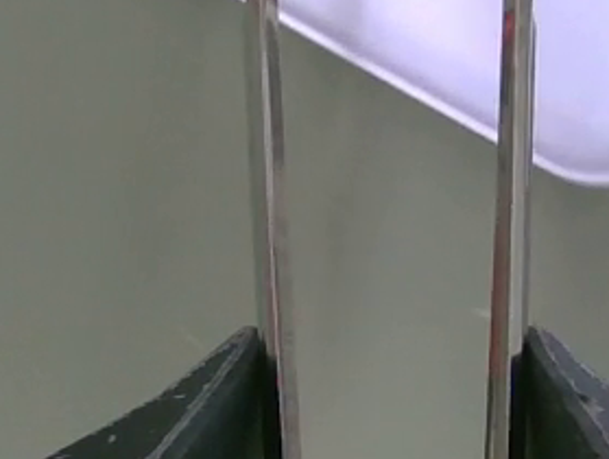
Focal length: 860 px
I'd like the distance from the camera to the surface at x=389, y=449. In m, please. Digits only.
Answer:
0.272
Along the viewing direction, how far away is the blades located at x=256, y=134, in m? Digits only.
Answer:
0.269
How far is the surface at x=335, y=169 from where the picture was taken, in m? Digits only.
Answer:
0.269
